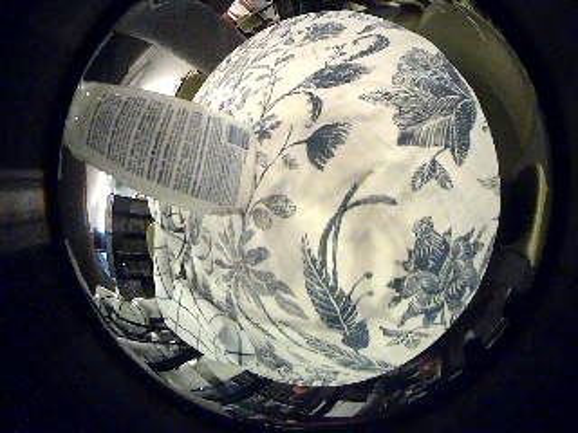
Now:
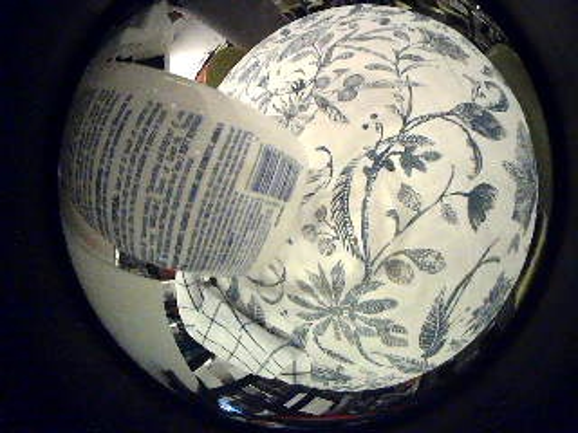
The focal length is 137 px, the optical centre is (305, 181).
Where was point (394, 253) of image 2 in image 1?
[256, 203]
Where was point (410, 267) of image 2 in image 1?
[268, 214]
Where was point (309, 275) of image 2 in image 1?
[220, 236]
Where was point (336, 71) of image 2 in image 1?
[240, 89]
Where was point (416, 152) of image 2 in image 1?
[266, 127]
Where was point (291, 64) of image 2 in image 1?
[222, 89]
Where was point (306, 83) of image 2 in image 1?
[225, 103]
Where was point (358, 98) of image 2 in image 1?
[245, 105]
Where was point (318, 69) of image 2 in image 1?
[233, 90]
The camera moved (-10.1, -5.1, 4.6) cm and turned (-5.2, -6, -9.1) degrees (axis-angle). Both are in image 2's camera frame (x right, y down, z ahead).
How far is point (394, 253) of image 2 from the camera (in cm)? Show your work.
Same point in image 1: (256, 203)
Lens distortion: too large to triangulate
Depth ≈ 8.2 cm
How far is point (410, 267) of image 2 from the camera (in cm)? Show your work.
Same point in image 1: (268, 214)
Lens distortion: too large to triangulate
Depth ≈ 7.3 cm
